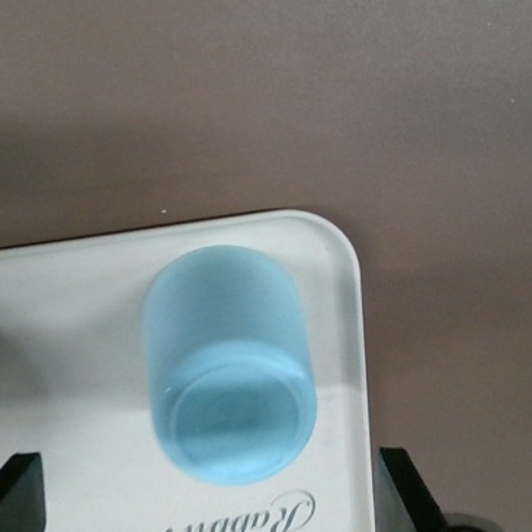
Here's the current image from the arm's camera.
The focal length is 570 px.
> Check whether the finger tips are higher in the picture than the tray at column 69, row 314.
no
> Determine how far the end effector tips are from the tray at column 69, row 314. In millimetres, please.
123
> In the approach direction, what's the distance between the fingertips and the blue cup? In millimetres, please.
20
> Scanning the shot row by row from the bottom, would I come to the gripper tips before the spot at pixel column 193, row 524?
no
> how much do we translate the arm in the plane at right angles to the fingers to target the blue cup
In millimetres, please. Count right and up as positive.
[+4, +23]
